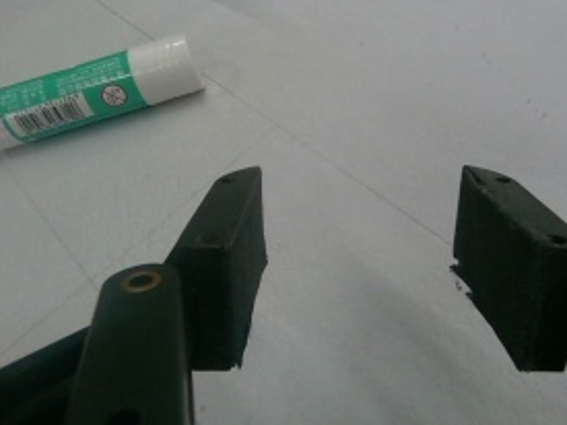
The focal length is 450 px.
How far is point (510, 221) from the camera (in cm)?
7.9
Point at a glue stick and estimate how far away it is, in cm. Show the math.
Position in the image: (147, 75)
Endpoints: (72, 68), (88, 123)
Apparent size = √((88 − 72)² + (123 − 68)²) = 57 px
Real size ≈ 2.4 cm
Distance = focal length × real size ÷ apparent size = 450 × 2.4 ÷ 57 = 18.9 cm
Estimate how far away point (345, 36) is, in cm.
21.9
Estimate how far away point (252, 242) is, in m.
0.090
